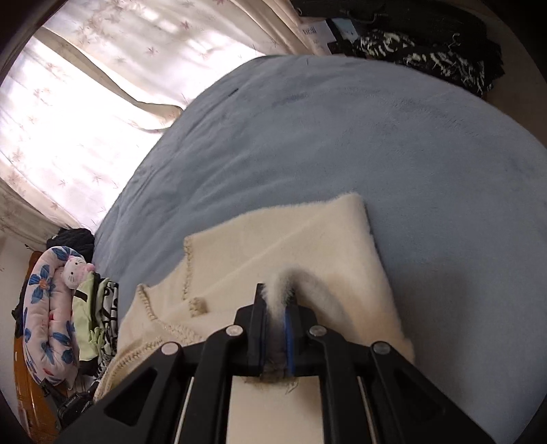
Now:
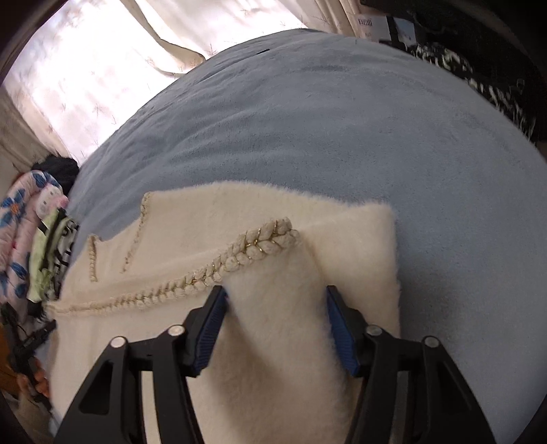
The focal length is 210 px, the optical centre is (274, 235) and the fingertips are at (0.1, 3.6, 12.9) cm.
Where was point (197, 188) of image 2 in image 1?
[228, 222]
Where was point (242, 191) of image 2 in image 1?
[261, 215]
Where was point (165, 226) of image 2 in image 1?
[212, 255]
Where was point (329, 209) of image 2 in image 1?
[320, 209]
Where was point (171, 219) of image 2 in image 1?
[215, 249]
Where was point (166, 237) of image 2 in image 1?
[216, 263]
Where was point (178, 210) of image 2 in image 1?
[219, 241]
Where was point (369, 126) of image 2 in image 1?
[334, 143]
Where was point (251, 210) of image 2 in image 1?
[271, 226]
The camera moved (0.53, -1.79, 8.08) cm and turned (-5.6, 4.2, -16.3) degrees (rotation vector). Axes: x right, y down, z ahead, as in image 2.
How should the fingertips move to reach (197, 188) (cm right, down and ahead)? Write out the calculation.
Match in image 1: (228, 222)
Lens distortion: too large to triangulate
Depth by eye: about 20.5 cm
Right of the camera: about -8.0 cm
Down from the camera: about -4.9 cm
From the fingertips = (right, down, depth) - fingertips = (-8.0, -4.9, 20.5) - (0.1, 3.6, 12.9) = (-8.1, -8.5, 7.6) cm
Between the fingers? no
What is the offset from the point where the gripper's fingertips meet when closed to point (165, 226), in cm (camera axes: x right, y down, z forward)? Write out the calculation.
Match in image 1: (212, 255)
Lens distortion: too large to triangulate
Depth by eye: about 20.0 cm
Right of the camera: about -11.4 cm
Down from the camera: about -1.0 cm
From the fingertips = (right, down, depth) - fingertips = (-11.4, -1.0, 20.0) - (0.1, 3.6, 12.9) = (-11.5, -4.6, 7.1) cm
Between the fingers? no
